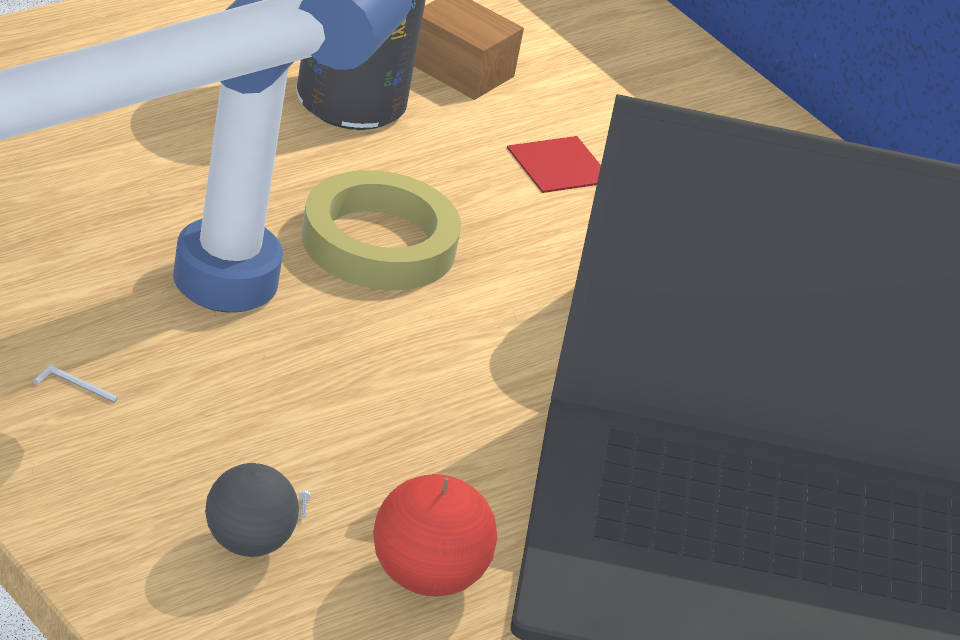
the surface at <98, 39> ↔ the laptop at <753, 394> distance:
0.61 m.
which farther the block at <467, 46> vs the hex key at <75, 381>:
The block.
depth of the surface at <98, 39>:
2.38 m.
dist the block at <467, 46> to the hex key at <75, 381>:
0.48 m.
